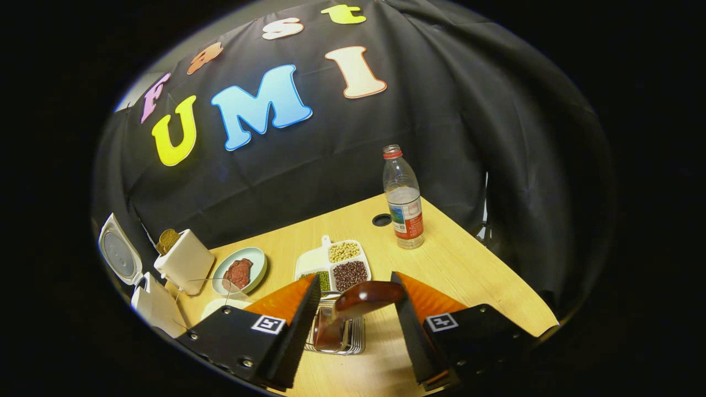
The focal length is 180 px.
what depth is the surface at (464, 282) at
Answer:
21.9 centimetres.
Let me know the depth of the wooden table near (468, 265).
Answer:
24.3 centimetres.
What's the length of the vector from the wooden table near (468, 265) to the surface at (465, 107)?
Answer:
56.4 centimetres.
